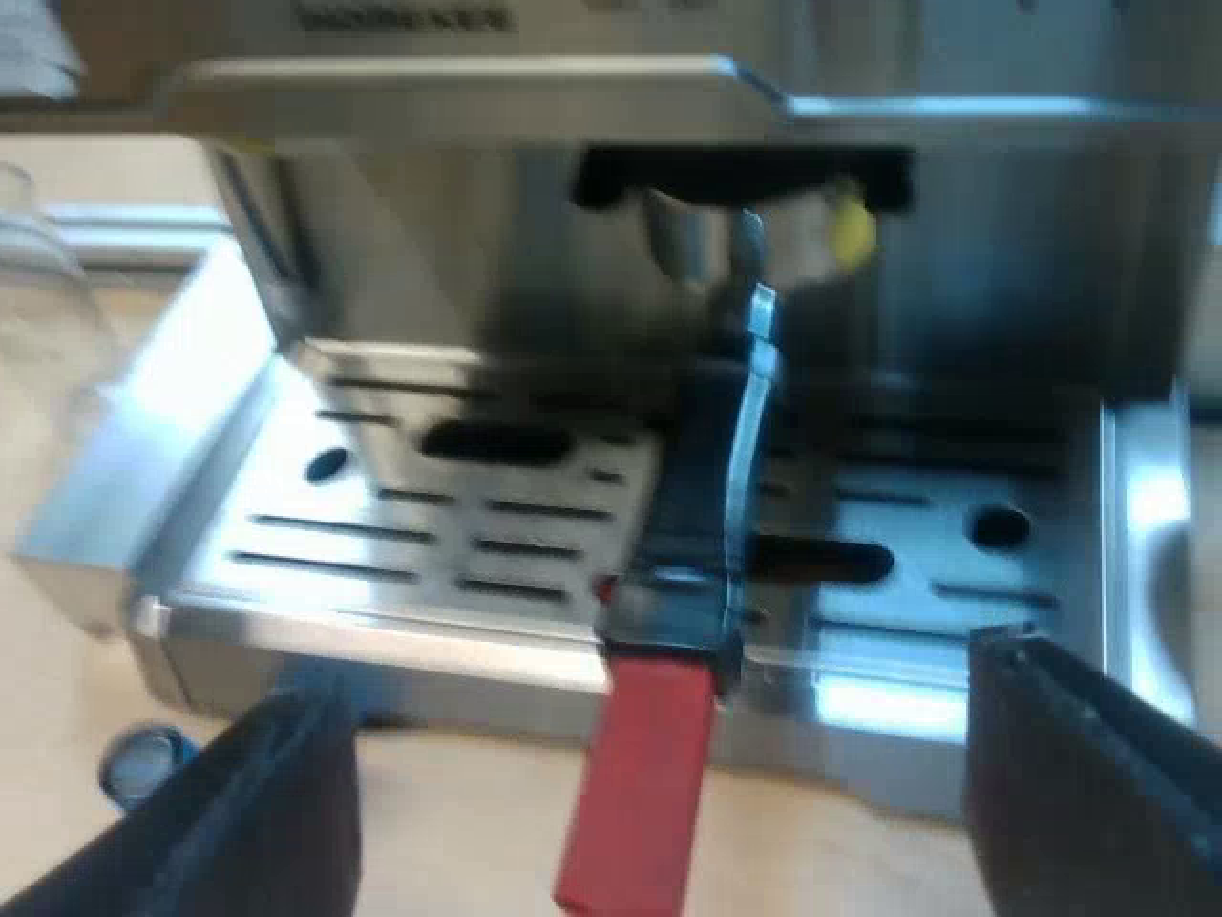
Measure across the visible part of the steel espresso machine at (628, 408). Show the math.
Physical size ≈ 37.5 cm
Opposite edges: (115, 408), (1182, 408)
Size in the image = 1182 − 115 = 1067 px
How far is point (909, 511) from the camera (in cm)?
35.2
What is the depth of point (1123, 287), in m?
0.340
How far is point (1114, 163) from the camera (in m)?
0.311
